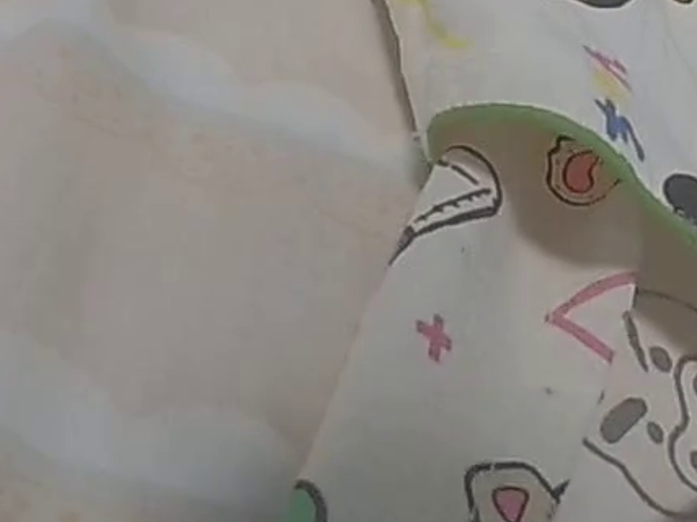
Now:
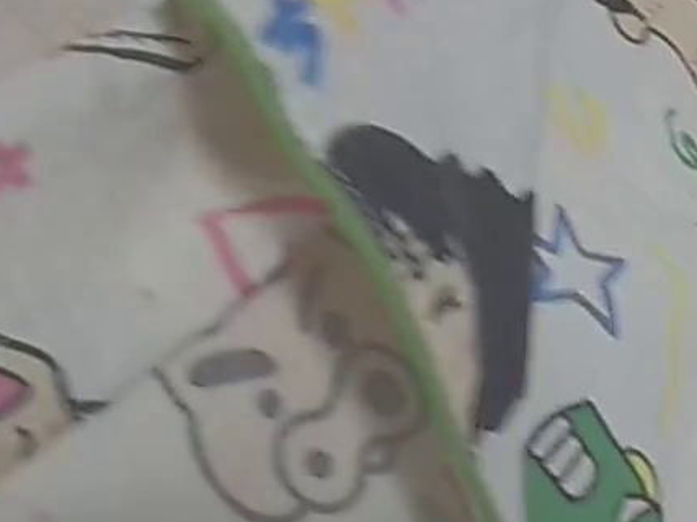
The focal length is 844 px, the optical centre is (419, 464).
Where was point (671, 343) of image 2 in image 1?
out of view
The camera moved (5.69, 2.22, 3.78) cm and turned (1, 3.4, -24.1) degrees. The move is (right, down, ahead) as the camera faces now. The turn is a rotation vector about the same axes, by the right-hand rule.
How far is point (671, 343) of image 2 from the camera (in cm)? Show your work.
Match in image 1: out of view, so can't triangulate
Estimated depth ≈ 17.5 cm
